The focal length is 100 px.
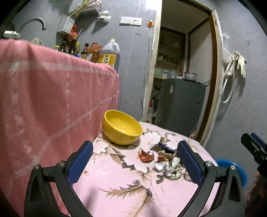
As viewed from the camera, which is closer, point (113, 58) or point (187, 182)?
point (187, 182)

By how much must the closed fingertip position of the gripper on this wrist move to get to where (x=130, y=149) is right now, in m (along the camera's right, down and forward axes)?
(-0.009, 0.082, 0.176)

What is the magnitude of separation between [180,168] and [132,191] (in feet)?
0.604

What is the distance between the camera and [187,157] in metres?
0.081

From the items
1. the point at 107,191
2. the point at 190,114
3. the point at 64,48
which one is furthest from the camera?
the point at 190,114

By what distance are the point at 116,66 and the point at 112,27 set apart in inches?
16.03

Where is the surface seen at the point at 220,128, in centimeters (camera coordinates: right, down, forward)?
(90.7, 16.8, 78.5)

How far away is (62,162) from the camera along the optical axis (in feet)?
0.208

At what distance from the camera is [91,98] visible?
25.9 cm

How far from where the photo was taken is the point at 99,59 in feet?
1.822

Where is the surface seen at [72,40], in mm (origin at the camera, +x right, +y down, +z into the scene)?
(-414, -489, 468)

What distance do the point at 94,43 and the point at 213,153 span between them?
4.971 feet

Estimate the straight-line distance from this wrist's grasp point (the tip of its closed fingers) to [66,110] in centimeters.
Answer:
12.5

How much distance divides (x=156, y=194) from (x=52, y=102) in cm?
25.3

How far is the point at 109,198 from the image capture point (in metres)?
0.137

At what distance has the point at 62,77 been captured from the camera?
12.2 cm

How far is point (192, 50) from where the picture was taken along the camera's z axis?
145.9 centimetres

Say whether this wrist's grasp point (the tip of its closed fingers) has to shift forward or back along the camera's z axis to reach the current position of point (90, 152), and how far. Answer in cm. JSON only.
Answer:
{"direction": "back", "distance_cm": 3.2}

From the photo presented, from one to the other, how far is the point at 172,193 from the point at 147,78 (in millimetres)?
720

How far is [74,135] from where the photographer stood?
0.190 metres

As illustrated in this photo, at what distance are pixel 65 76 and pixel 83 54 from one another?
2.144ft

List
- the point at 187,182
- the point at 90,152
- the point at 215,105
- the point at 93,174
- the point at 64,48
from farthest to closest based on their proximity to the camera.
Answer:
the point at 215,105
the point at 64,48
the point at 187,182
the point at 93,174
the point at 90,152

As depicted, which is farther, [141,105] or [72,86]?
[141,105]

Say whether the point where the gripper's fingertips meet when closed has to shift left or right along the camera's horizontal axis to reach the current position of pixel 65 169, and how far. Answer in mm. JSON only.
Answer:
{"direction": "left", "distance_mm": 54}

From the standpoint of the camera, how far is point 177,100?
114.3 cm

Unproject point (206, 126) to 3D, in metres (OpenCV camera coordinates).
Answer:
(0.769, 0.152, 0.888)

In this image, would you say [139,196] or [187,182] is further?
[187,182]
